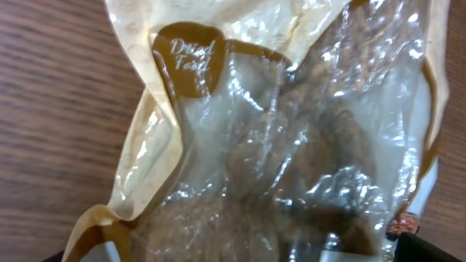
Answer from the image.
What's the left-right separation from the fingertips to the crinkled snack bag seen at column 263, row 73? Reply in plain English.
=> Something like 0.003 meters right.
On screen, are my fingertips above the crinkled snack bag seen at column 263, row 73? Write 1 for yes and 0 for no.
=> 0.
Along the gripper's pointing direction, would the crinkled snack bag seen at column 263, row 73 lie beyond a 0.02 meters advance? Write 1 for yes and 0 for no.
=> 1
